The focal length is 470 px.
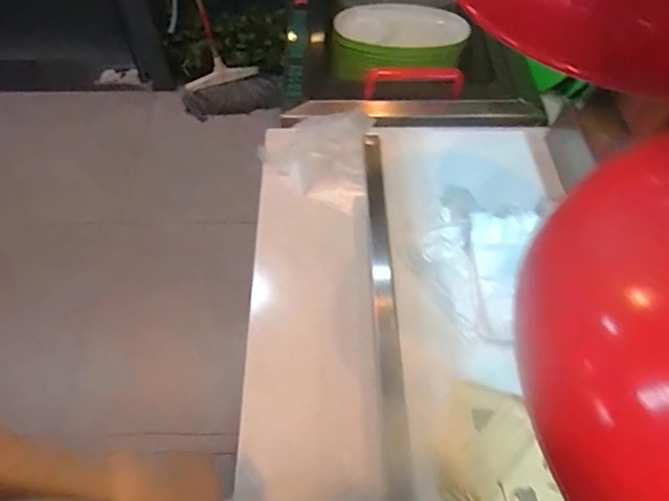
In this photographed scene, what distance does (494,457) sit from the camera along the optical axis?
55.2cm

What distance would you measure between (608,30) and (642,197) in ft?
0.487

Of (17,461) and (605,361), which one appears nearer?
(605,361)

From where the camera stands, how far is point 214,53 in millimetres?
2053

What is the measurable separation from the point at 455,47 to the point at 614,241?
44.98 inches

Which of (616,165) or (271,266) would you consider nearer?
(616,165)

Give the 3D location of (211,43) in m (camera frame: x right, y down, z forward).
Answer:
(-0.522, -0.882, 2.021)

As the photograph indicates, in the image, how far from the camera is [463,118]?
1032 millimetres

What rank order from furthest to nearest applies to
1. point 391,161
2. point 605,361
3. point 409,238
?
point 391,161 > point 409,238 > point 605,361

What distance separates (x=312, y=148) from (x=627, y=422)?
772 millimetres

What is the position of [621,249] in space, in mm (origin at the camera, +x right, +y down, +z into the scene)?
(141, 0, 233)

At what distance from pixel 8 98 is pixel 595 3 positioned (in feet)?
7.656

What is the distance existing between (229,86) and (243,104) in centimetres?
9.6

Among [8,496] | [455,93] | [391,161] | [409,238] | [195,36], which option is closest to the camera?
[8,496]

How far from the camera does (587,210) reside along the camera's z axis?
0.777ft

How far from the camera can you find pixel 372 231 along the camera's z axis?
77.1cm

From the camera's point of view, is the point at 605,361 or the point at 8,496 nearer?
the point at 605,361

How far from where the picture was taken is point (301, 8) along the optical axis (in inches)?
49.17

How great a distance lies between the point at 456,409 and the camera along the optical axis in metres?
0.582

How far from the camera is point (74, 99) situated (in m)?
2.017

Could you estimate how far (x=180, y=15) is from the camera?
1.917 metres

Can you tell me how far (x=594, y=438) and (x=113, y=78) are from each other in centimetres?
244.3

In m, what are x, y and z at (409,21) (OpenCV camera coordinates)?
(0.200, -0.609, 1.260)
